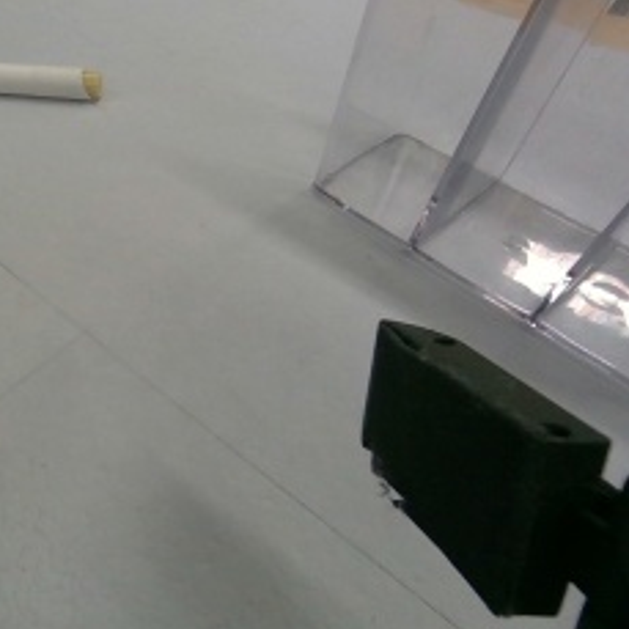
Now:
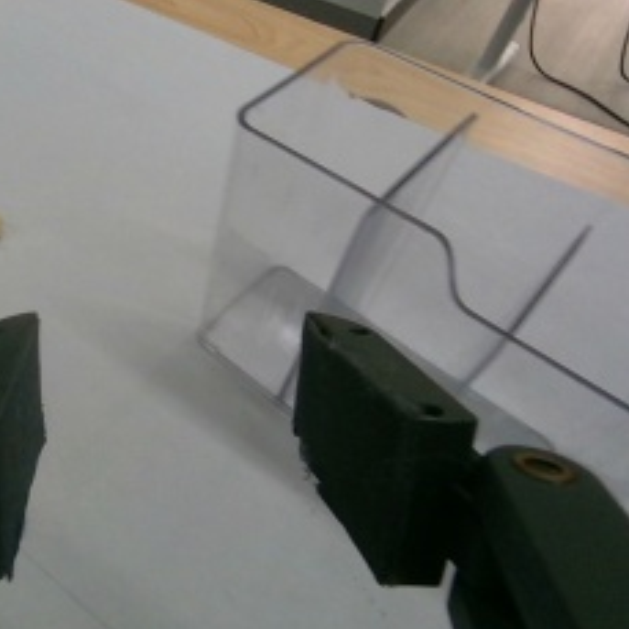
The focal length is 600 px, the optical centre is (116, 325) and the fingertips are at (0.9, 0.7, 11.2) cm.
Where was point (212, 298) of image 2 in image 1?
[329, 159]
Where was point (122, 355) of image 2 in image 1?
[231, 201]
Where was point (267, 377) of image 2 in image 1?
[394, 225]
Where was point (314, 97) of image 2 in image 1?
out of view
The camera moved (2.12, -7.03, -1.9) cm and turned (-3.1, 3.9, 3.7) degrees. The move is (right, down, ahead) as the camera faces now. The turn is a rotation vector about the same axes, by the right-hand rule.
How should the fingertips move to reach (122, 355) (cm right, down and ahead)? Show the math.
Match in image 1: (231, 201)
Lens distortion: small
Corrected for the turn = (231, 201) rotated by (3.1, -3.9, -3.7) degrees = (181, 162)
Disparity in y = 162 - 355 = -193 px
Pixels from centre = 162 - 325 = -163 px
Depth = (focal length × move down - pixels from centre × move ahead) / disparity = (600 × (-7.03) - (-163) × (-1.9)) / (-193) = (-4218 - 309.7) / (-193) = -4527.7 / (-193) = 23.5 cm
Right of the camera = (x - centre x) × depth / focal length = (122 - 116) × 23.5 / 600 = 0.2 cm
Down from the camera = (y - centre y) × depth / focal length = (355 - 325) × 23.5 / 600 = 1.2 cm
From the fingertips = (right, down, depth) - fingertips = (0.2, 1.2, 23.5) - (0.9, 0.7, 11.2) = (-0.7, 0.5, 12.3) cm
Between the fingers? no
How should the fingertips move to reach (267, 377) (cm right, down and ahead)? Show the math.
Match in image 1: (394, 225)
Lens distortion: small
Corrected for the turn = (394, 225) rotated by (3.1, -3.9, -3.7) degrees = (341, 178)
Disparity in y = 178 - 377 = -199 px
Pixels from centre = 178 - 325 = -147 px
Depth = (focal length × move down - pixels from centre × move ahead) / disparity = (600 × (-7.03) - (-147) × (-1.9)) / (-199) = (-4218 - 279.3) / (-199) = -4497.3 / (-199) = 22.6 cm
Right of the camera = (x - centre x) × depth / focal length = (267 - 116) × 22.6 / 600 = 5.7 cm
Down from the camera = (y - centre y) × depth / focal length = (377 - 325) × 22.6 / 600 = 2.0 cm
From the fingertips = (right, down, depth) - fingertips = (5.7, 2.0, 22.6) - (0.9, 0.7, 11.2) = (4.8, 1.3, 11.4) cm
Between the fingers? no
